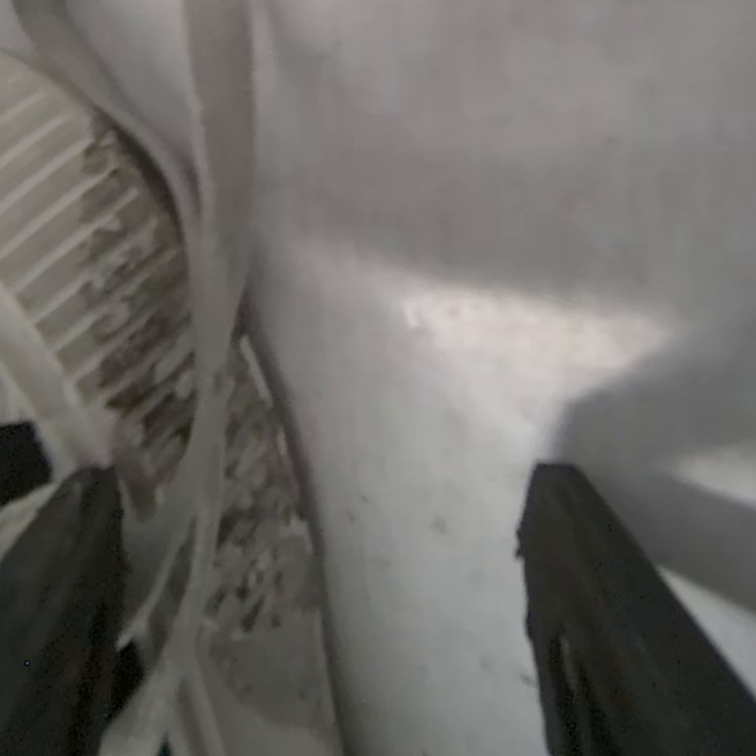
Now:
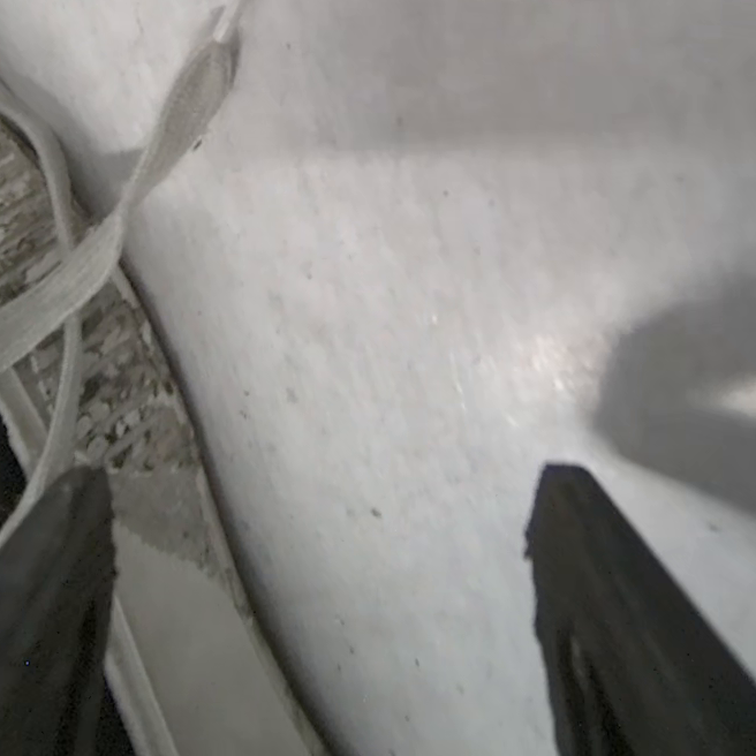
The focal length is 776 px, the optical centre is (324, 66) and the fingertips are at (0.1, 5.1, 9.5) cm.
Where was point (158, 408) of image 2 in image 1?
[289, 540]
